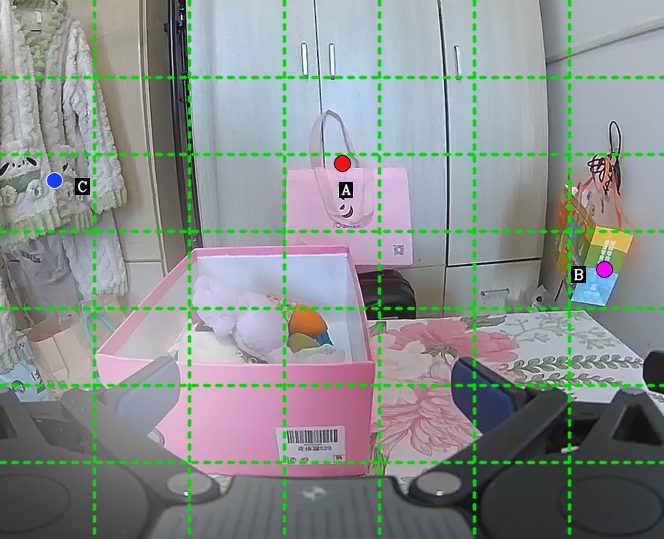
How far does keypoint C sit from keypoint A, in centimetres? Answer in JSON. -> {"result_cm": 76.4}
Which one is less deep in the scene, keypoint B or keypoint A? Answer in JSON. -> {"result": "keypoint B"}
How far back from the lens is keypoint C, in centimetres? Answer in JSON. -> {"result_cm": 88.2}
